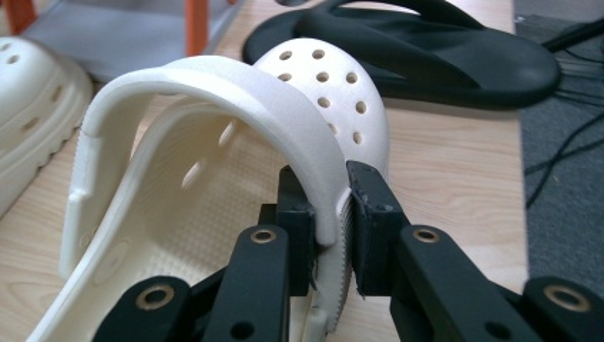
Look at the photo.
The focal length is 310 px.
Depth reading at the surface at (221, 178) (metres)? Return JSON.
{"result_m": 0.173}

For my depth test, please say which of the surface at (547, 22) and the surface at (566, 270) is the farther object. Return JSON.
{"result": "surface at (547, 22)"}

Range to the surface at (26, 106) (metres)? Return JSON.
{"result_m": 0.254}

As seen in the photo, which lies farther from the camera: the surface at (473, 234) or the surface at (44, 148)? Return JSON.
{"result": "surface at (44, 148)"}

Length of the straight line joining the surface at (566, 270) and the surface at (44, 148) (metres)? Return JSON.
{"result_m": 1.131}

Camera-to-surface at (469, 170) range (metres)? Return JSON.
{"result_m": 0.247}

